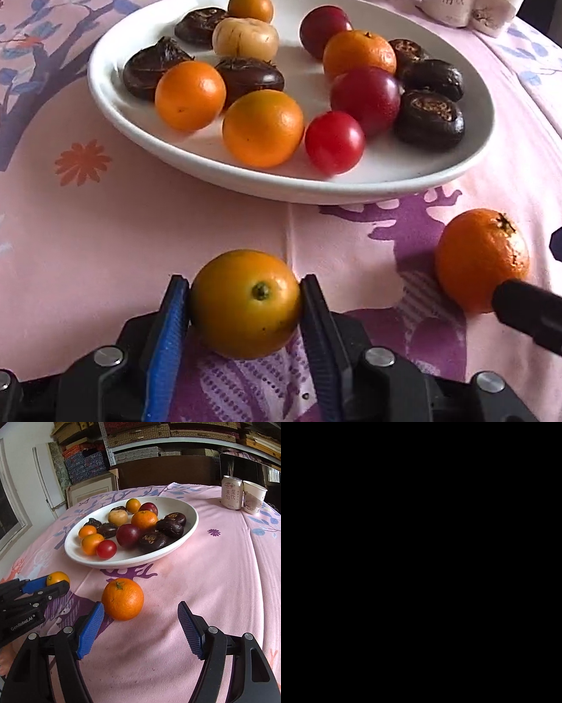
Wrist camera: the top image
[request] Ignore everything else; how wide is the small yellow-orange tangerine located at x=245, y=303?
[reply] 33 mm
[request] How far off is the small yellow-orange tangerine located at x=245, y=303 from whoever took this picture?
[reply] 103 mm
